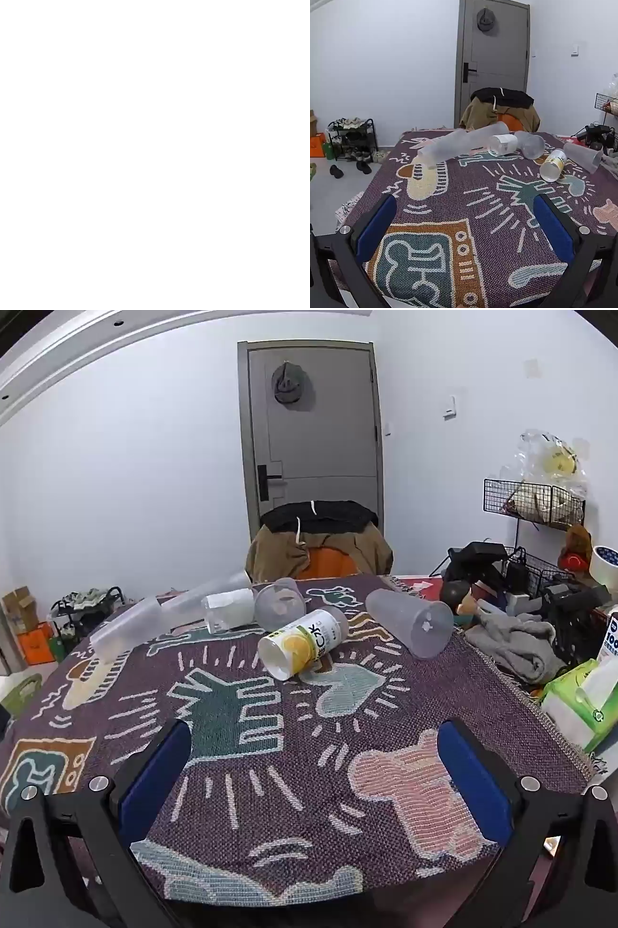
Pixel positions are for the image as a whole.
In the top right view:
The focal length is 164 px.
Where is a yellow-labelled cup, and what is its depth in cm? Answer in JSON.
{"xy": [553, 166], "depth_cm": 38.8}
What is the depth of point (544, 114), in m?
1.518
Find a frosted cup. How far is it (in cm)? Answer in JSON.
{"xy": [583, 155], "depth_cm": 45.1}
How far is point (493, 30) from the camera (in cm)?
150.3
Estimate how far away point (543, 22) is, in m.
1.204
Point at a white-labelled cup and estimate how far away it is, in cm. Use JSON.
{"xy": [502, 143], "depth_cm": 50.2}
